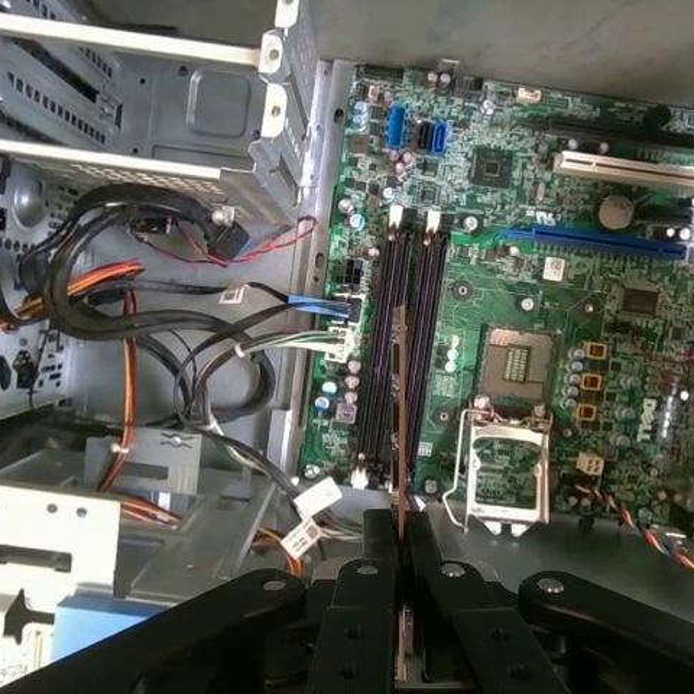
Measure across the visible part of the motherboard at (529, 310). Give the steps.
Real span ≈ 24.6 cm
Edges: (500, 521), (560, 92)
Span in pixels = sqrt((560 - 500)^2 + (521 - 92)^2) = 433 px
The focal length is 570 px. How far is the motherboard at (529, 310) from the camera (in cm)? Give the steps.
Depth = focal length * real span / span in pixels = 570 * 24.6 / 433 = 32.4 cm
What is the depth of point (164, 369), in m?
0.335
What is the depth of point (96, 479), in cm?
29.2
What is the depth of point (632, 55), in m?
0.280
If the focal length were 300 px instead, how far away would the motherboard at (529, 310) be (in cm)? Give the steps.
Depth = focal length * real span / span in pixels = 300 * 24.6 / 433 = 17.0 cm
